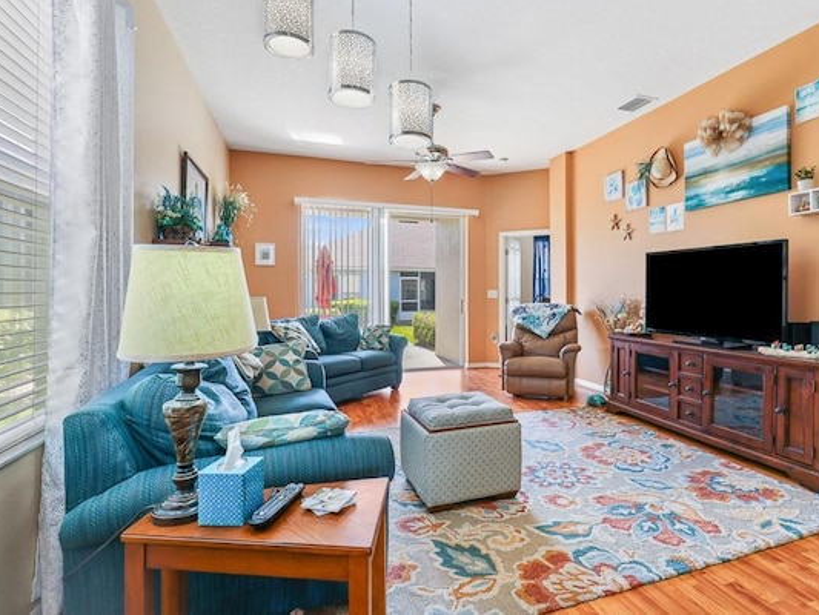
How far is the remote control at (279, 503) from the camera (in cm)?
126.8
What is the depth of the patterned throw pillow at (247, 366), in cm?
305.5
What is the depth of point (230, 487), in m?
1.21
